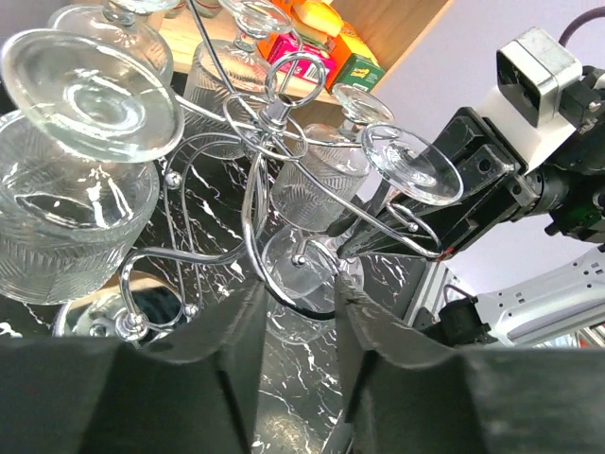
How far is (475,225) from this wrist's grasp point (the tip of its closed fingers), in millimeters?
167

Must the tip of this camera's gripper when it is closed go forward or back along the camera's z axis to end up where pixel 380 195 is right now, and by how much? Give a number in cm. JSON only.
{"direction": "forward", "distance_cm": 10.9}

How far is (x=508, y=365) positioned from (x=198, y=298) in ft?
1.607

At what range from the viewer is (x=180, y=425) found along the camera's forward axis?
3.9 centimetres

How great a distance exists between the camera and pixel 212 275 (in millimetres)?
526

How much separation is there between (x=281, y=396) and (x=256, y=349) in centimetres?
45.3

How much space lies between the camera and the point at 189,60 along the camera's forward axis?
1.344ft

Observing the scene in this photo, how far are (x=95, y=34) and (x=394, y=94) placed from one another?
72.5cm

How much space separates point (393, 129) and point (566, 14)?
627mm

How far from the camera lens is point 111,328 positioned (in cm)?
39.3

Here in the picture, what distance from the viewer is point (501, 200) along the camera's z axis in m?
0.244

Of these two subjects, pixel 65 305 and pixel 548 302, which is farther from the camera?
pixel 548 302

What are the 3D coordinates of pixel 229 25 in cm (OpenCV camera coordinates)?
(-10.5, -28.9, 51.5)

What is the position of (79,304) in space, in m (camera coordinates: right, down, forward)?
(-0.242, 0.080, 0.395)

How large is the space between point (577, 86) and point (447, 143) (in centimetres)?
7.5

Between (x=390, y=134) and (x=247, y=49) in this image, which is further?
(x=247, y=49)

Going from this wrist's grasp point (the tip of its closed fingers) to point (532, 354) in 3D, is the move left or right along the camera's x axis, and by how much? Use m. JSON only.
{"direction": "right", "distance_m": 0.023}

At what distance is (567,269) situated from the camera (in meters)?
0.529

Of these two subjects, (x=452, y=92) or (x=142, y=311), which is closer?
(x=142, y=311)

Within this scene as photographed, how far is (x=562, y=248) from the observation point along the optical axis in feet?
2.610

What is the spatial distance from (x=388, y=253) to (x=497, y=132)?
11.4 centimetres

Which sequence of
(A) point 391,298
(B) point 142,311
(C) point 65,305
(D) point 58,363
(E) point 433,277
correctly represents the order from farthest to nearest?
1. (E) point 433,277
2. (A) point 391,298
3. (B) point 142,311
4. (C) point 65,305
5. (D) point 58,363

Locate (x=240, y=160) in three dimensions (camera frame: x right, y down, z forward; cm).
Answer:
(-12.2, -13.5, 71.0)

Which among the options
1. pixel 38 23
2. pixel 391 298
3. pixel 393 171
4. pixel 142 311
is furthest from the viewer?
pixel 391 298

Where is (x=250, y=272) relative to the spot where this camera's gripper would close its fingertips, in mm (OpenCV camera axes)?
(-80, 46, 420)

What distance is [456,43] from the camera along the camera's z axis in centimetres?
71.1

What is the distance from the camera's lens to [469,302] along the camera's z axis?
0.606 meters
